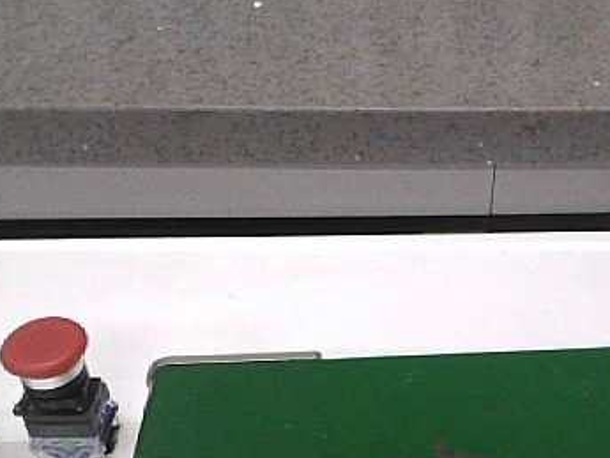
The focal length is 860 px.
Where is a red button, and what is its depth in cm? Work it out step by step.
Location: (43, 349)
Edge pixels: (0, 348), (83, 348)
Size in pixels = 83 − 0 = 83 px
Physical size ≈ 3.7 cm
Distance = focal length × physical size / size in pixels = 860 × 3.7 / 83 = 38.3 cm
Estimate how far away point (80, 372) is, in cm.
41.2
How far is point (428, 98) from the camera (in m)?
0.538
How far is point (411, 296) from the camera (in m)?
0.548
